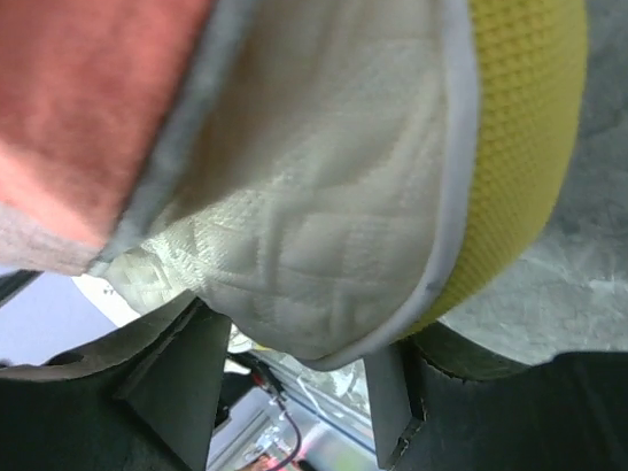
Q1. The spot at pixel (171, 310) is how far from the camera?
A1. approx. 4.0 inches

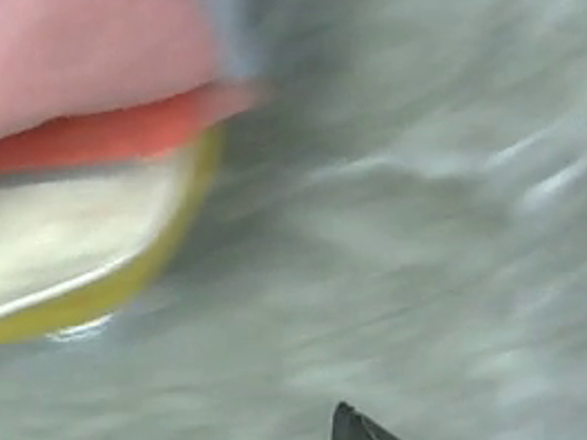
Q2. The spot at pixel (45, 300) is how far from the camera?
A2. approx. 8.2 inches

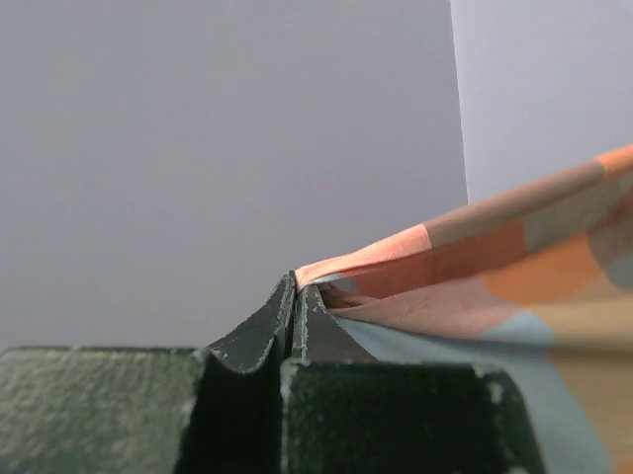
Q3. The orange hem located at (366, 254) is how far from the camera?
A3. approx. 6.1 inches

